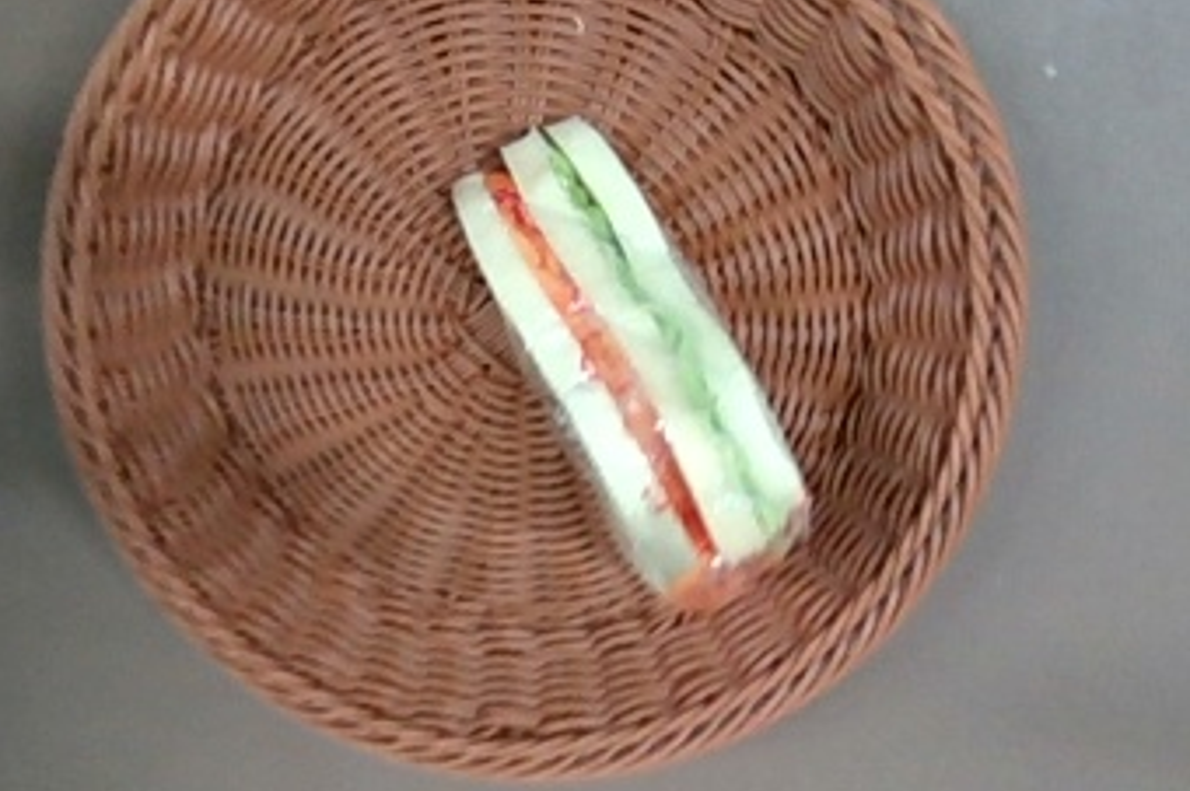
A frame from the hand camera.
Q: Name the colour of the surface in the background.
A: Grey
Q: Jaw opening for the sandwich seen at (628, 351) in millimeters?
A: about 48 millimeters
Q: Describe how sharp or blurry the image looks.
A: Slightly blurry and soft
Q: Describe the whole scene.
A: A round, brown woven basket sits on a plain grey surface, seen from above. Inside it lies a single wrapped sandwich with pale bread and layers of red-orange and green filling.
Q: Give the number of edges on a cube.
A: 12 edges
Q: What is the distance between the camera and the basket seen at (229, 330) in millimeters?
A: about 458 millimeters
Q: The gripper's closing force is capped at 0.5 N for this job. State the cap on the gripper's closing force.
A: The closing force is capped at 0.5 N.
